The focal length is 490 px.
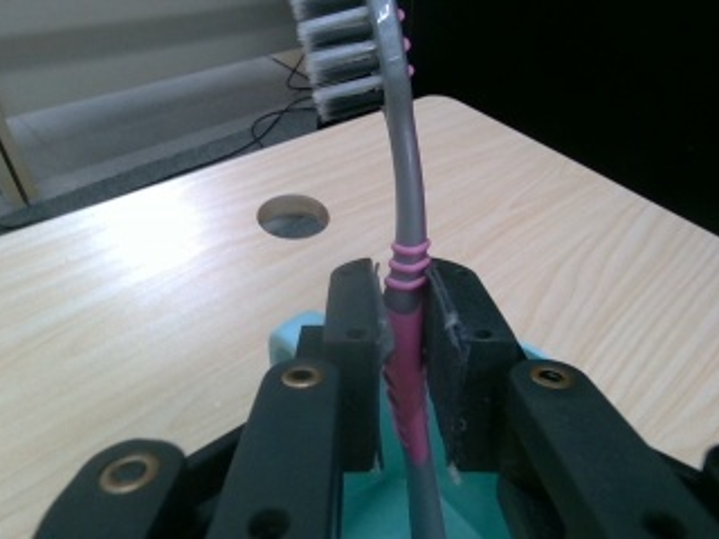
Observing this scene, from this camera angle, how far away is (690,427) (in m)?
0.25

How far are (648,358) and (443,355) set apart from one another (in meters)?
0.25

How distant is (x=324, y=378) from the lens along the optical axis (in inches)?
2.80

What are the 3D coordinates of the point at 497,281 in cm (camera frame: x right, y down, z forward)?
(8.8, 0.8, 31.3)

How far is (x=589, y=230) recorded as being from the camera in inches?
14.31

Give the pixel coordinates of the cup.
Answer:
(293, 333)

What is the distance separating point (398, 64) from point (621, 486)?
0.07 meters

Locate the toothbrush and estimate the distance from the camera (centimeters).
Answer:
[405, 293], 9.8 centimeters

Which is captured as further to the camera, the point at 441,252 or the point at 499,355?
the point at 441,252

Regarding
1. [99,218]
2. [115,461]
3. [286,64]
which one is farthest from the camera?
[286,64]

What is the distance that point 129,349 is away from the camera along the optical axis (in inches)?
9.70

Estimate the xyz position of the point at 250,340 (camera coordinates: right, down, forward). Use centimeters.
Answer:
(-5.8, 3.8, 25.9)

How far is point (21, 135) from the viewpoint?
4.915 ft

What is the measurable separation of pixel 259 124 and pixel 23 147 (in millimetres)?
751

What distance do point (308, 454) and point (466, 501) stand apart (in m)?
0.16

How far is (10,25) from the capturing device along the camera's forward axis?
1.08m

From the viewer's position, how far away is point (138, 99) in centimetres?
175.6

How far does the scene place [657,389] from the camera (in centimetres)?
26.4

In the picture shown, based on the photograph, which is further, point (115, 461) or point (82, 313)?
point (82, 313)
